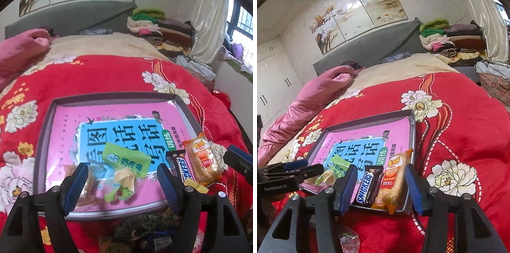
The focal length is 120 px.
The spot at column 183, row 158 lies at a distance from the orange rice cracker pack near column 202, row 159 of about 3.6 cm.
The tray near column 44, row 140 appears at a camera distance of 17.2 cm.
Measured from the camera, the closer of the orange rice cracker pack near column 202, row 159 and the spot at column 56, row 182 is the spot at column 56, row 182.
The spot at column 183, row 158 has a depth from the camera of 18.0 cm.
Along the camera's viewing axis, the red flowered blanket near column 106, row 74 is 36.7 cm out.
